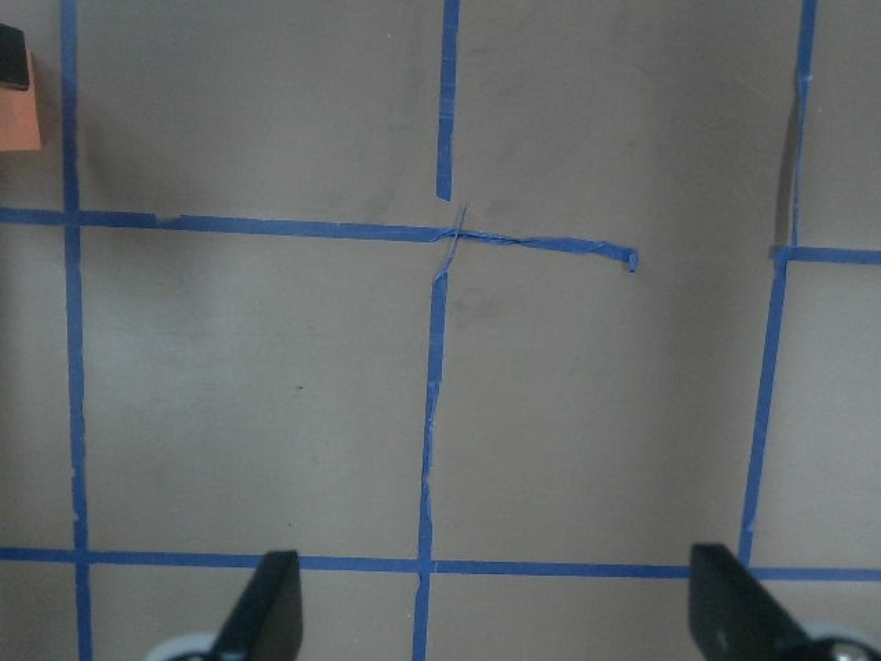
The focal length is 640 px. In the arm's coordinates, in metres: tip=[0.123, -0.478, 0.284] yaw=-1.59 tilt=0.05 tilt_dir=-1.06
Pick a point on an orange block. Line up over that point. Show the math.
Orange block: pixel (19, 127)
Going straight down, the gripper lands at: (446, 384)
Error right in the picture ≈ -0.261 m
Error up in the picture ≈ 0.173 m
Picture right, in the arm's axes = (cos(yaw), sin(yaw)) = (cos(-1.59), sin(-1.59)) = (-0.019, -1.000)
Picture up, in the arm's axes = (-sin(yaw), cos(yaw)) = (1.000, -0.019)
Move = error right · picture right + error up · picture up = -0.261 · (-0.019, -1.000) + 0.173 · (1.000, -0.019) = (0.178, 0.258) m
New position = tip + move = (0.123, -0.478) + (0.178, 0.258) = (0.301, -0.220) m
Distance to move = √(0.178² + 0.258²) = 0.313 m
Lined up before the move (within 0.02 m)? 0.313 ≥ 0.02, so no
